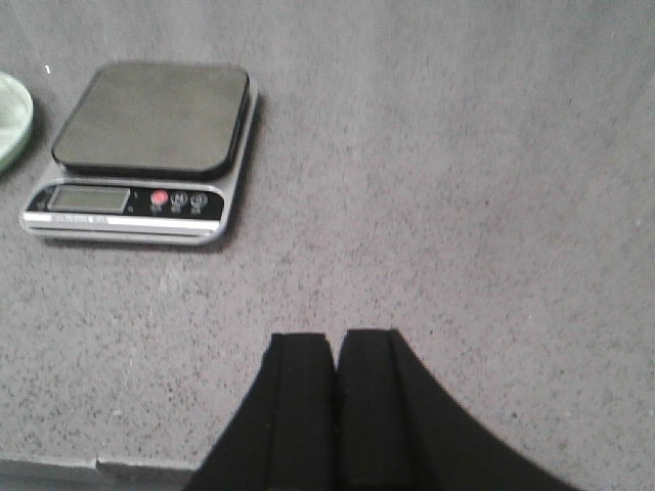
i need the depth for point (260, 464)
It's about 6.9 centimetres away.
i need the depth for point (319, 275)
It's about 36.2 centimetres away.
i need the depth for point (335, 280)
It's about 35.9 centimetres away.
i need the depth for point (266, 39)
It's about 56.9 centimetres away.
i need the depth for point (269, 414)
It's about 8.1 centimetres away.
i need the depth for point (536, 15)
It's about 61.2 centimetres away.
